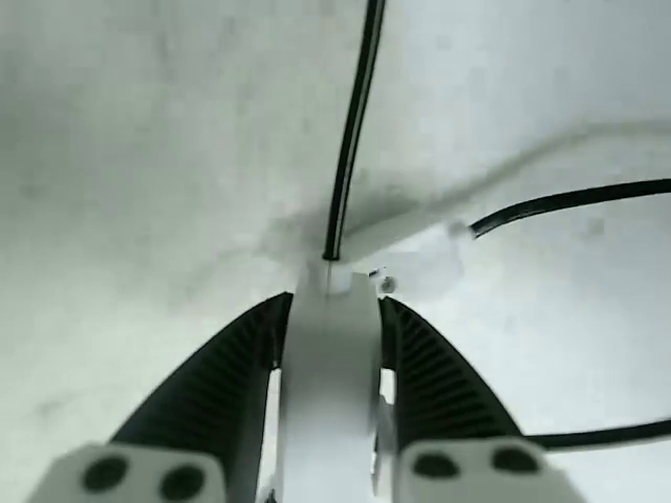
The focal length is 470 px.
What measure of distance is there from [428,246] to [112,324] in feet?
0.388

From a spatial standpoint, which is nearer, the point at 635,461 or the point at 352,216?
the point at 352,216

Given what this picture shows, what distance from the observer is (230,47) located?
0.513ft

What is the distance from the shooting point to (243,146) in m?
0.165

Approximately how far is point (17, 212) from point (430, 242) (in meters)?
0.143

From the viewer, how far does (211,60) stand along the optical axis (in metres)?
0.157

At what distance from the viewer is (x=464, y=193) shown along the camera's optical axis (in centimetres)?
18.3

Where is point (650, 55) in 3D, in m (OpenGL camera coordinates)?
(0.126, 0.075, -0.186)

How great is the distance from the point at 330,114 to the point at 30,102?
96 millimetres

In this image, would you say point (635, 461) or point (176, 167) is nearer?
point (176, 167)

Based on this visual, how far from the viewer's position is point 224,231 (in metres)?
0.169

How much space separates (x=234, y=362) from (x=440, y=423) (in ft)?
0.148

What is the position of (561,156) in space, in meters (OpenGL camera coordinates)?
(0.092, 0.035, -0.190)

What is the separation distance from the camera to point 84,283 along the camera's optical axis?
16.4cm

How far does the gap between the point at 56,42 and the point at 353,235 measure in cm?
11.6

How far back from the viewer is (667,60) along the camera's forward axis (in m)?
0.187

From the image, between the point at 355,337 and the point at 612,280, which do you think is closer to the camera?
the point at 355,337

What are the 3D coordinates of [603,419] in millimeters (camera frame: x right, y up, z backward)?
(127, -81, -222)

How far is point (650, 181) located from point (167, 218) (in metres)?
0.195

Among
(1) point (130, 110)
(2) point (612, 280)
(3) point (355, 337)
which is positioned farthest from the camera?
(2) point (612, 280)

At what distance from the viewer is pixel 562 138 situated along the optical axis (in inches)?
7.41

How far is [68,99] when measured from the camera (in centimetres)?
15.2

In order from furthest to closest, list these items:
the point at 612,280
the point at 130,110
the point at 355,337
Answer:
the point at 612,280 > the point at 130,110 > the point at 355,337
